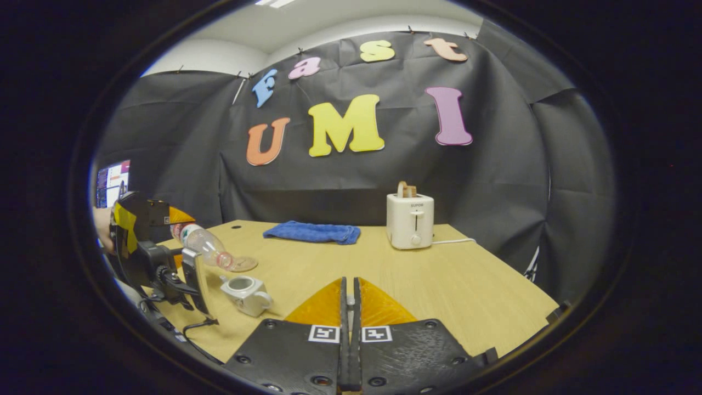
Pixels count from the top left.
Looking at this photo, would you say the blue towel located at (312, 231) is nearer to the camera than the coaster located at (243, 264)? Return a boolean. false
